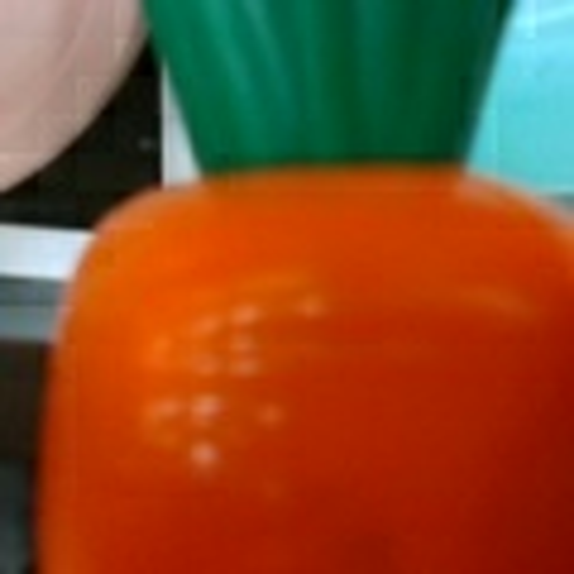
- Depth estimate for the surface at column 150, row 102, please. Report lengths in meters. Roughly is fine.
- 0.18 m
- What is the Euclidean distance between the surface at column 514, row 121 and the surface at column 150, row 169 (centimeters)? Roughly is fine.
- 9 cm
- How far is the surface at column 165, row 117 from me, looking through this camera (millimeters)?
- 176 mm
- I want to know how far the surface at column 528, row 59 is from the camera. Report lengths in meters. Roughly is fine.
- 0.19 m
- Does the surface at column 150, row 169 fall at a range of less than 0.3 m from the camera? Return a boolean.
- true
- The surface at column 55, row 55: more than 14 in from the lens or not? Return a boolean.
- false
